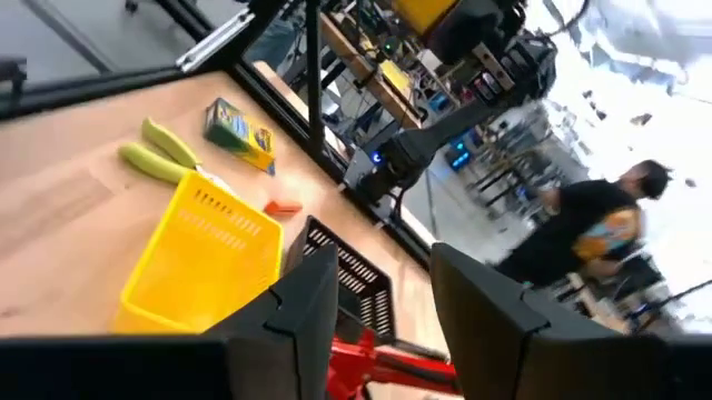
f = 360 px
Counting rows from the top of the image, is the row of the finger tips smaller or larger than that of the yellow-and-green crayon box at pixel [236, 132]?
Larger.
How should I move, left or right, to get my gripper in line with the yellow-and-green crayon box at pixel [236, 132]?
Left.
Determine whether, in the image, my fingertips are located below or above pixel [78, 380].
Above.
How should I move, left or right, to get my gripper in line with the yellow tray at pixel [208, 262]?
Left.
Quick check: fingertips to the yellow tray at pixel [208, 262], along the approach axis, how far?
0.214 m.
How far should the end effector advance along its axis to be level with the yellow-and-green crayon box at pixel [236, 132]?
0.392 m.
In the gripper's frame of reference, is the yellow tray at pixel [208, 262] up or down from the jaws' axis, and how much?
0.129 m down.
